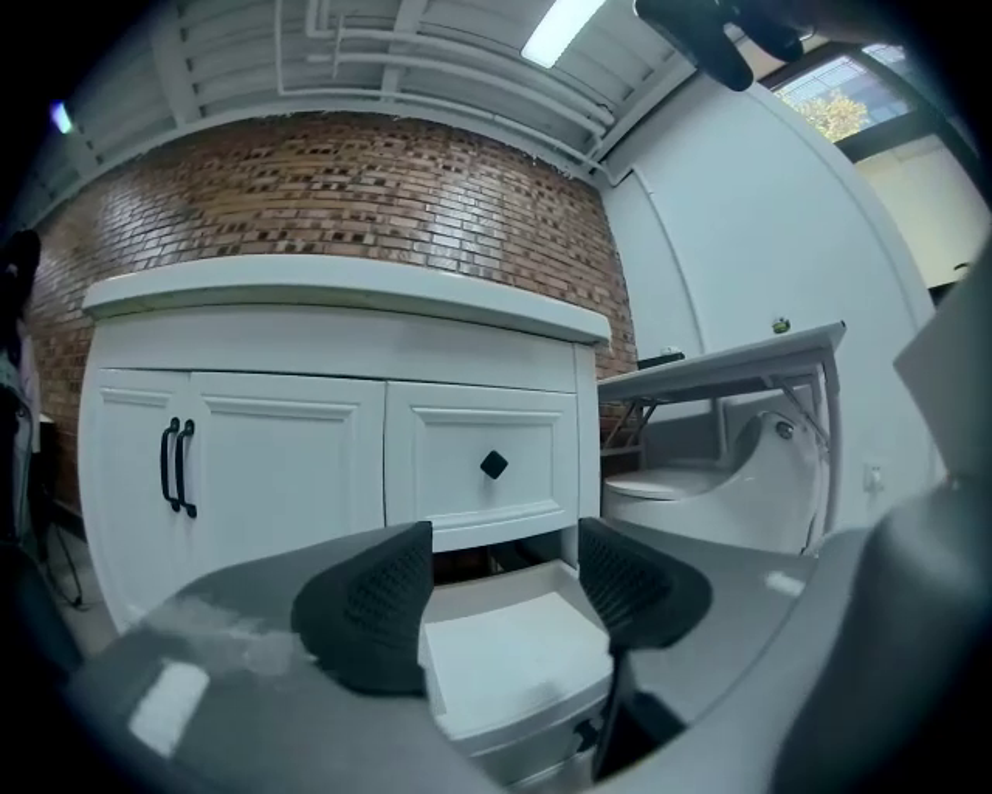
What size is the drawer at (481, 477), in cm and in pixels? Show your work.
Actual span: about 21.3 cm
Opposite edges: (481, 388), (481, 545)
Apparent span = 545 - 388 = 157 px
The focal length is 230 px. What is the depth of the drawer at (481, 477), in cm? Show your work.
Distance = focal length * actual span / apparent span = 230 * 21.3 / 157 = 31.2 cm
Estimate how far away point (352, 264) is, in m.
0.237
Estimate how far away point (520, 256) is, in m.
0.954
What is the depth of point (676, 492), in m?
0.462
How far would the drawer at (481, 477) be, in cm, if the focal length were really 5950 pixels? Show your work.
Distance = focal length * actual span / apparent span = 5950 * 21.3 / 157 = 807.2 cm
